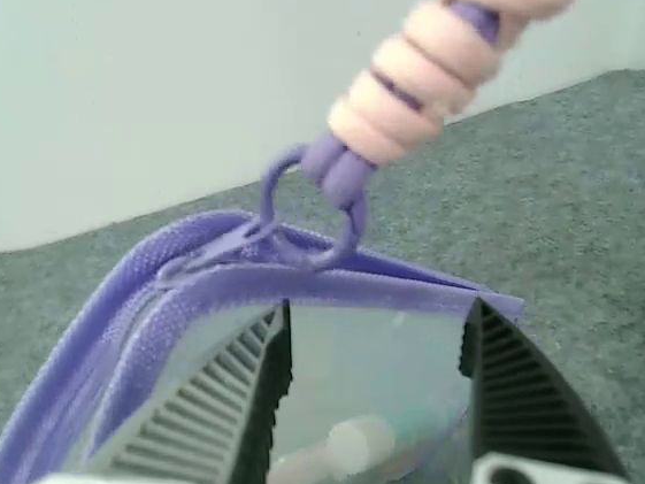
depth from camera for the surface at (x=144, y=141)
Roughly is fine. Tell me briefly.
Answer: The surface at (x=144, y=141) has a depth from the camera of 50 centimeters.
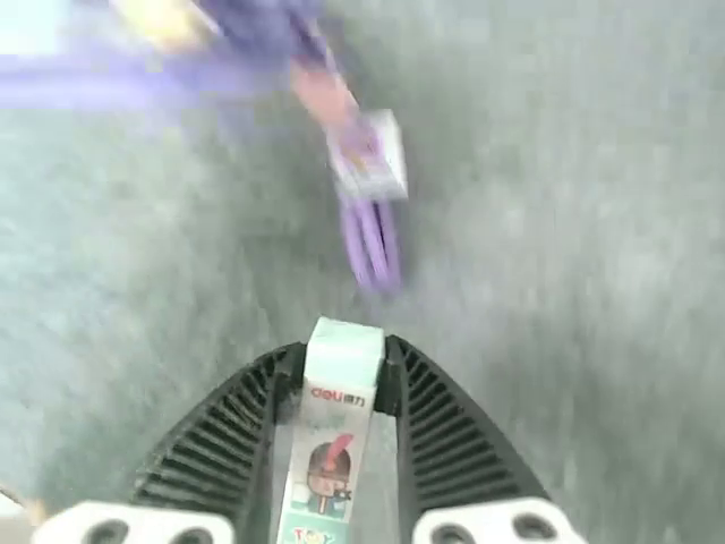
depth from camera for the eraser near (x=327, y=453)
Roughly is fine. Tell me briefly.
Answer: The eraser near (x=327, y=453) has a depth from the camera of 13 centimeters.
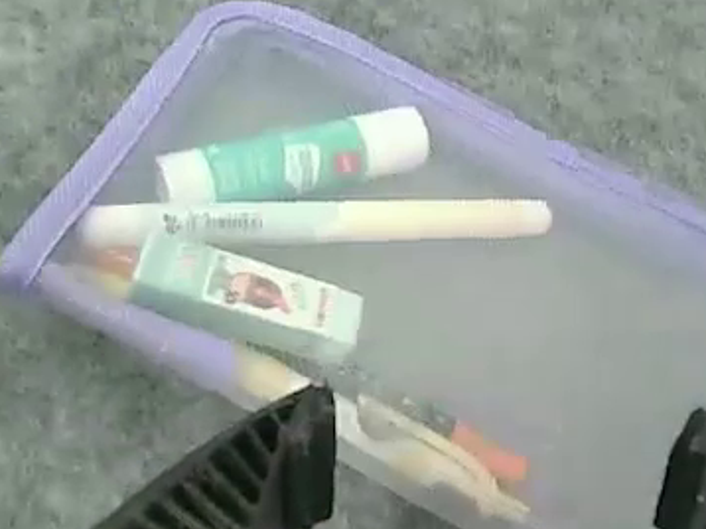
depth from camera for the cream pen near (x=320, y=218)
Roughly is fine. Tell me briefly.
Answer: The cream pen near (x=320, y=218) has a depth from the camera of 27 centimeters.
